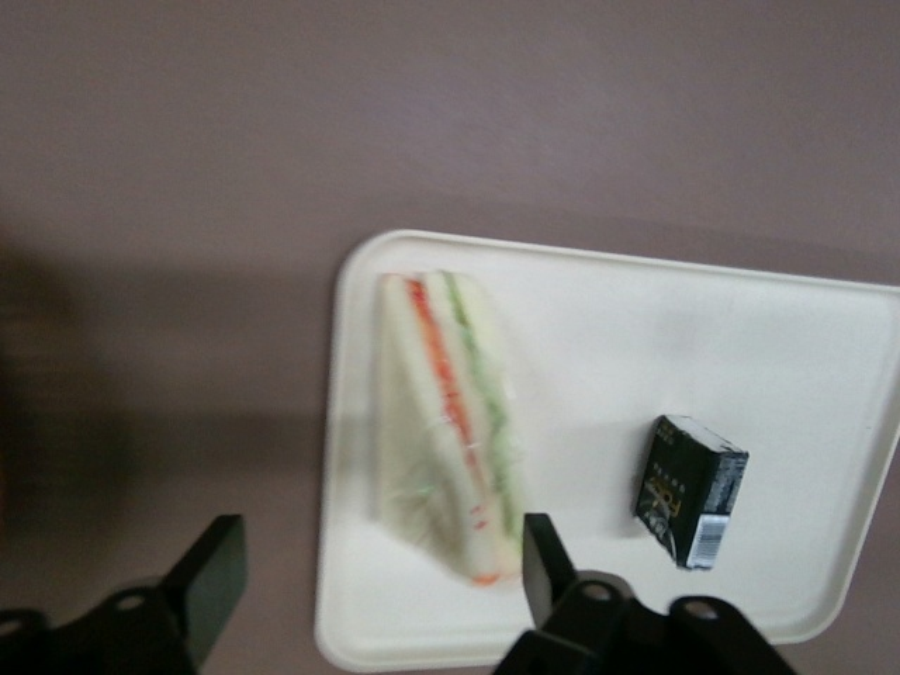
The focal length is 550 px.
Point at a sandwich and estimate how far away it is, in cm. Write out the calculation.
Location: (446, 423)
Edge pixels: (438, 270), (452, 569)
Size in the image = √((452 − 438)² + (569 − 270)²) = 299 px
Real size ≈ 14.6 cm
Distance = focal length × real size ÷ size in the image = 550 × 14.6 ÷ 299 = 26.9 cm
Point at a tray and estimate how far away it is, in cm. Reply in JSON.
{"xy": [789, 366], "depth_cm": 35.1}
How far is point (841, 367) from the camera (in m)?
0.360
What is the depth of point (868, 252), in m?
0.343
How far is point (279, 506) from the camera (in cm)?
30.6
